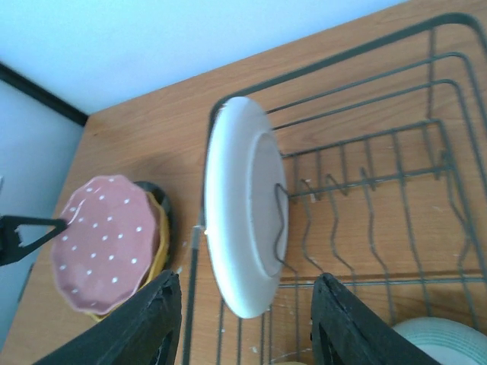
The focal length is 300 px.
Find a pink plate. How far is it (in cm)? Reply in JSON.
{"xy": [102, 256], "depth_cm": 44.0}
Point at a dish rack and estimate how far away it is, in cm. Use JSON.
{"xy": [386, 192], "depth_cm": 32.5}
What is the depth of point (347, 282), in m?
0.312
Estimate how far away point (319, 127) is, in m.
0.403
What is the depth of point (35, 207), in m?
0.725
